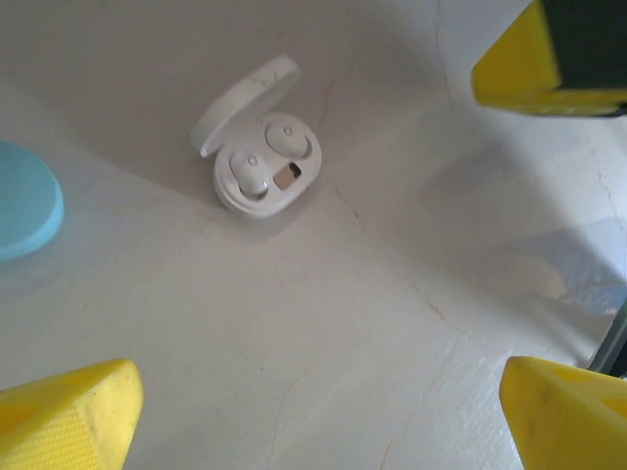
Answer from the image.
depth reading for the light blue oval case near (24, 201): 5.1 inches
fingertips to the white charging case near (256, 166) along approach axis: 4.0 inches
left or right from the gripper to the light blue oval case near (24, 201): Left
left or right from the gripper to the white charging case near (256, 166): Left
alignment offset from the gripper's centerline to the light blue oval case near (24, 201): 4.0 inches left; 1.0 inches up
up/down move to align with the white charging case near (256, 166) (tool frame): 0.9 inches up
